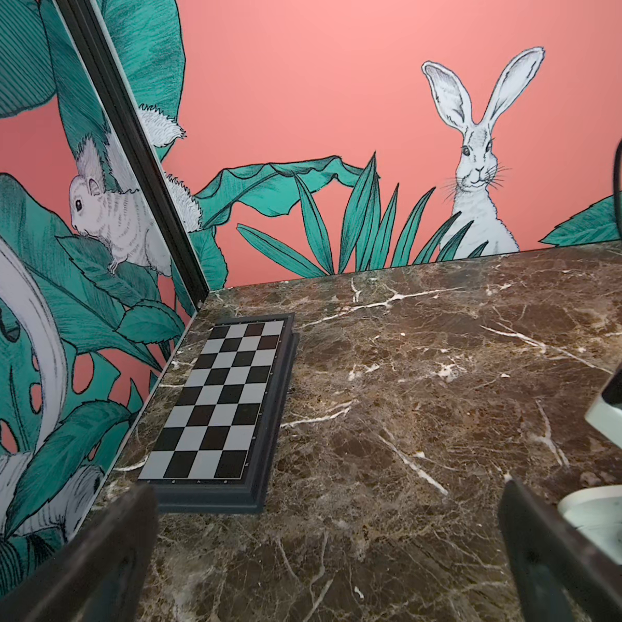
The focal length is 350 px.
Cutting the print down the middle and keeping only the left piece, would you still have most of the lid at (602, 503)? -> no
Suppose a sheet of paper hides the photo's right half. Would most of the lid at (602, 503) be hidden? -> yes
